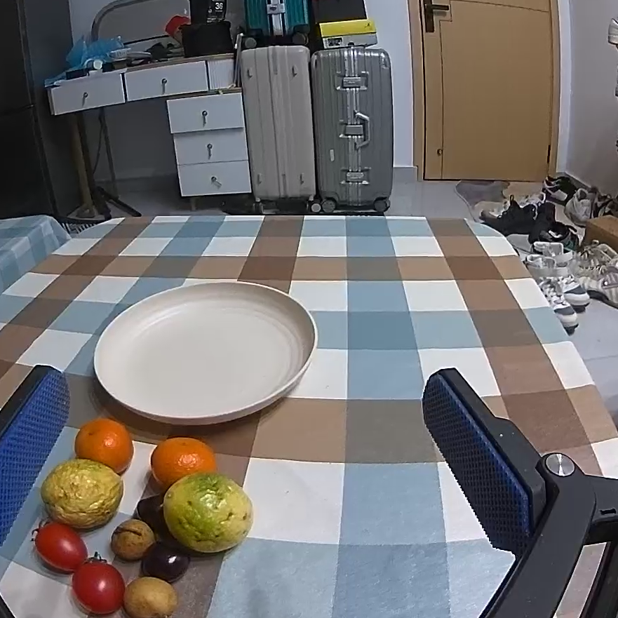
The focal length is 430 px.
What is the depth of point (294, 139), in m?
2.03
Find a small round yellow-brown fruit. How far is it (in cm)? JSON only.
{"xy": [149, 599], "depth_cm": 16.8}
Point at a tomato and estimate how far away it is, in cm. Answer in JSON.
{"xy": [59, 546], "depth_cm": 19.6}
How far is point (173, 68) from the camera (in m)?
2.02
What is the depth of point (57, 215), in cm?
242.5
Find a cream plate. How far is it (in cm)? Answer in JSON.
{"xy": [208, 352], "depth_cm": 39.8}
